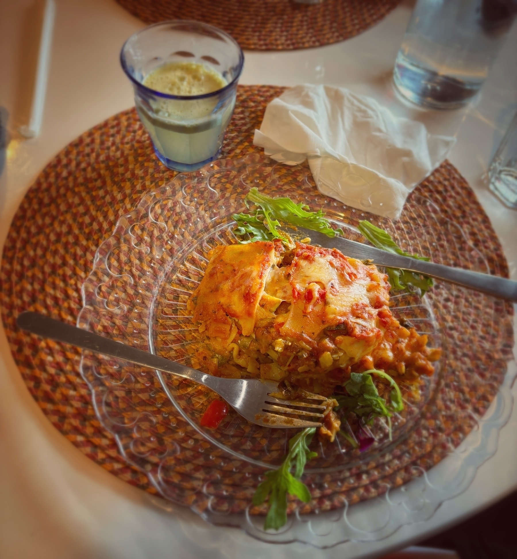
### Which thing is bigger actually, the metal fork or the glass tumbler in background at (184, 114)? Reply in plain English.
my pick is the metal fork

### Tell me the width of the plate of lasagna at (293, 339) in the real world. Reply in plain English.
About 25.7 cm.

### In this image, is the glass tumbler in background at (184, 114) narrower than 3 cm? Return a boolean.
False

